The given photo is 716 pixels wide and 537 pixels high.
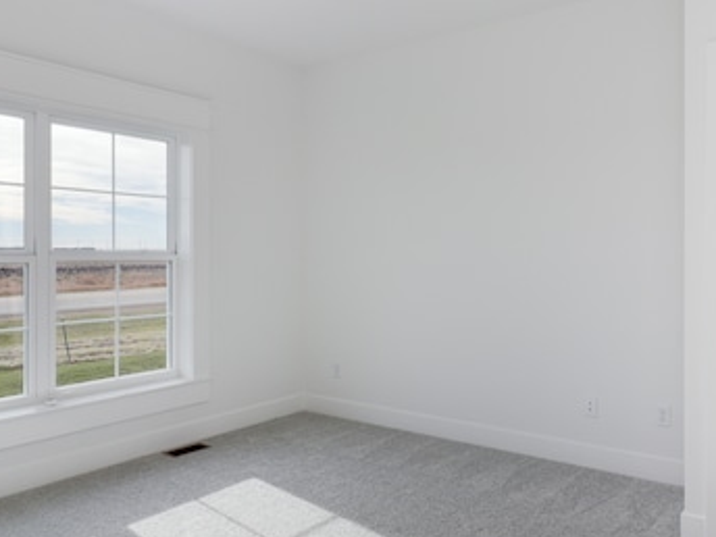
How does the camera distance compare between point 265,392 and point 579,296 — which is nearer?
point 579,296

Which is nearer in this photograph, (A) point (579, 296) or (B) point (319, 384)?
(A) point (579, 296)

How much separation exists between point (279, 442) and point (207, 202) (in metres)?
1.73

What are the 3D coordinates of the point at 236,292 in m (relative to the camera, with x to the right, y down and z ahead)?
(-0.90, 0.18, 4.61)

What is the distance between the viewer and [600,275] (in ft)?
12.0

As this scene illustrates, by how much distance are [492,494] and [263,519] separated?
3.99 feet

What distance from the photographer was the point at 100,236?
3.88m

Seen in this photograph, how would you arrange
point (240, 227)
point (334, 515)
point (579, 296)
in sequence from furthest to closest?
point (240, 227), point (579, 296), point (334, 515)

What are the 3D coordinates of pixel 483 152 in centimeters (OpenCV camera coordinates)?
(84, -77, 414)

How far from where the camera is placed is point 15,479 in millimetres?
3361

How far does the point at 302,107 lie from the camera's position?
5164 millimetres

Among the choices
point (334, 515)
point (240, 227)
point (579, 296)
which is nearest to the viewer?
point (334, 515)

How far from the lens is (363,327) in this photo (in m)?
4.82

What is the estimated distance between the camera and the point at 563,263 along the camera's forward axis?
12.5 ft

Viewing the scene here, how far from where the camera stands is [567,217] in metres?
3.79

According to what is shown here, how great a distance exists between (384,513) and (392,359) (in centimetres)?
167

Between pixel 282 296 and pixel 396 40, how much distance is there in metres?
2.13

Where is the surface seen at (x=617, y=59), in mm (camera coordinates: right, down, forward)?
(1504, -1211, 3581)

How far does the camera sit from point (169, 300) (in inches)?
169

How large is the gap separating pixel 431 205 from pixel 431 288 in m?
0.59

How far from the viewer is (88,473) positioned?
3660 millimetres

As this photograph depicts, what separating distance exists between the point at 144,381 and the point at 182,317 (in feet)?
1.60

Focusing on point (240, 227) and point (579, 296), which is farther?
point (240, 227)
